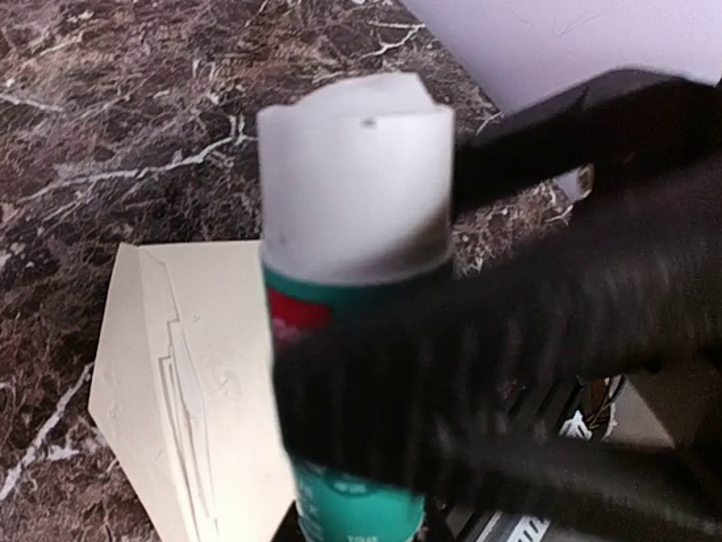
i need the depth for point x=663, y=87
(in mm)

67 mm

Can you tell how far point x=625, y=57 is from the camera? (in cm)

50.0 cm

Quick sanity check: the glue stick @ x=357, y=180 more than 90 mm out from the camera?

no

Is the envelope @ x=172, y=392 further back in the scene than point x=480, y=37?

no

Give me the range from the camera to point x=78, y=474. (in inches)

8.3 in

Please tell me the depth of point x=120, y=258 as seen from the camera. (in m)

0.264 m

